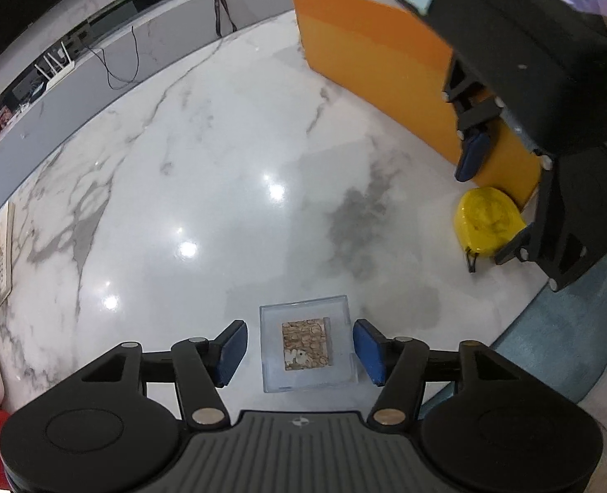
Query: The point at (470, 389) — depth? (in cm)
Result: Looks like 6.2 cm.
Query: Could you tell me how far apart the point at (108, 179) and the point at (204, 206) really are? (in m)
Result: That's roughly 0.163 m.
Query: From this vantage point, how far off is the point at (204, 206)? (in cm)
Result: The depth is 26.0 cm.
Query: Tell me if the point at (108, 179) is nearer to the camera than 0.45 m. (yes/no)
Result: Yes
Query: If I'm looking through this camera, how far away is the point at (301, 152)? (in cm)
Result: Estimated at 27.0 cm.
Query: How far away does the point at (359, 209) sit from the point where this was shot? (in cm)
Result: Estimated at 23.2 cm.
